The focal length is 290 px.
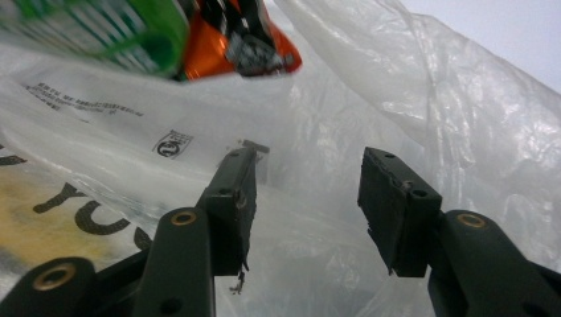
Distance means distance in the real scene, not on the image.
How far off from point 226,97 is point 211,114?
1.9 centimetres

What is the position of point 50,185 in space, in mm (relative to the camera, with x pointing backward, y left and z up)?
(-164, 132, -16)

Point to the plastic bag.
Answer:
[371, 99]

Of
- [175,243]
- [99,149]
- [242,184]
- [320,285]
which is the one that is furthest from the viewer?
[99,149]

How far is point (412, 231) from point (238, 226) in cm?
4.5

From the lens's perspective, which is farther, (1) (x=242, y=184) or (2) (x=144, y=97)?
(2) (x=144, y=97)

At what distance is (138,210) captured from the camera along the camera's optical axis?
155 millimetres

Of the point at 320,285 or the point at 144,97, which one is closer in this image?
the point at 320,285

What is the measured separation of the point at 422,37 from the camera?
224 mm

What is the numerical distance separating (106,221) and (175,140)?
59 millimetres

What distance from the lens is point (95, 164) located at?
167 mm

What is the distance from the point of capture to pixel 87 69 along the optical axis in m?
0.227

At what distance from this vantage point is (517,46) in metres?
0.211

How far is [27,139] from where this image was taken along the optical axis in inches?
7.04

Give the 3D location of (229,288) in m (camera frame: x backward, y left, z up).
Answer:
(-0.114, 0.020, -0.052)

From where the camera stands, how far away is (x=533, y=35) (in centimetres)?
21.8

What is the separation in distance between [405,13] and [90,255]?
0.881 ft

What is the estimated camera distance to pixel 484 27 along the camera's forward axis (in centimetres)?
22.7
